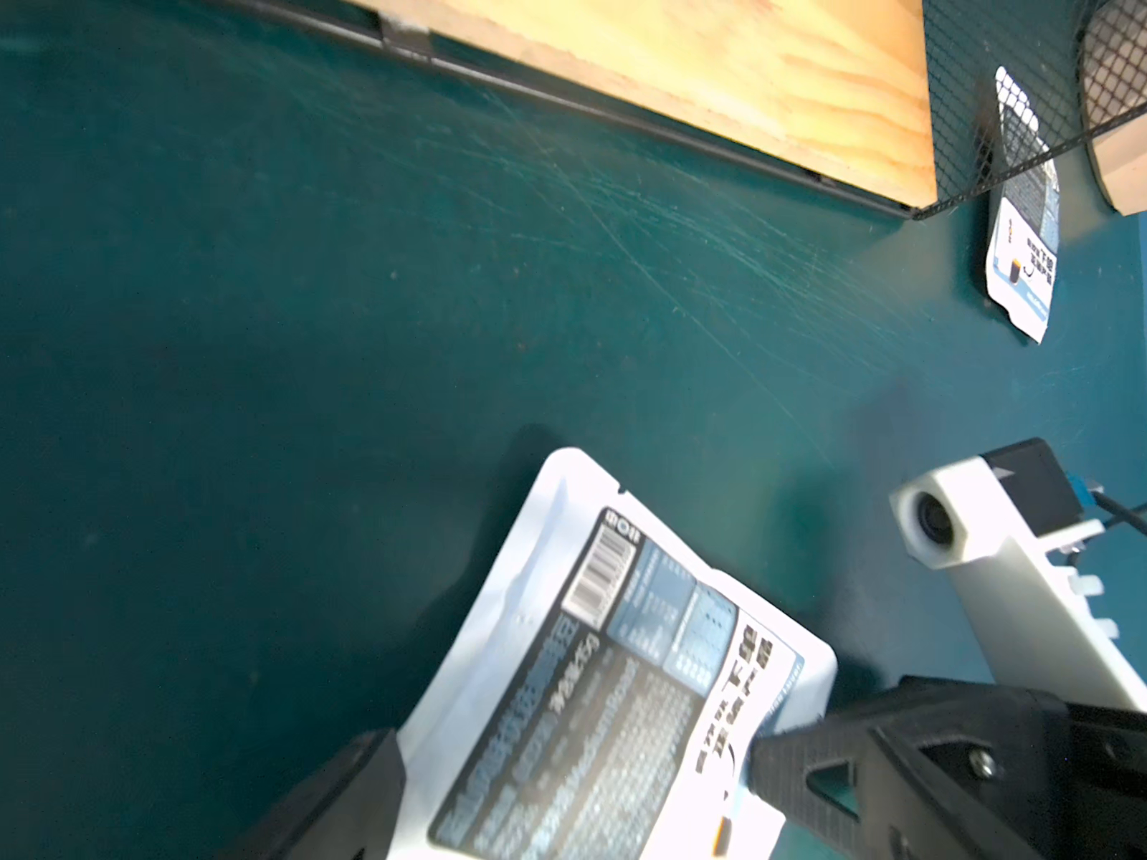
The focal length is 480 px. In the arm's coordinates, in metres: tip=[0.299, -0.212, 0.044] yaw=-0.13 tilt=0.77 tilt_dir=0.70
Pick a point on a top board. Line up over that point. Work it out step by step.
Top board: at (801, 79)
Where the gripper would land: (565, 676)
Gap right in the image ≈ 0.078 m
Gap up in the image ≈ 0.172 m
Image right, in the arm's axes = (cos(yaw), sin(yaw)) = (cos(-0.13), sin(-0.13)) = (0.992, -0.130)
Image up, in the arm's axes = (-sin(yaw), cos(yaw)) = (0.130, 0.992)
Move = gap right × image right + gap up × image up = 0.078 × (0.992, -0.130) + 0.172 × (0.130, 0.992) = (0.100, 0.160) m
New position = tip + move = (0.299, -0.212) + (0.100, 0.160) = (0.399, -0.052) m
Distance to move = √(0.100² + 0.160²) = 0.189 m
Lined up to begin with (within 0.02 m)? 0.189 ≥ 0.02, so no
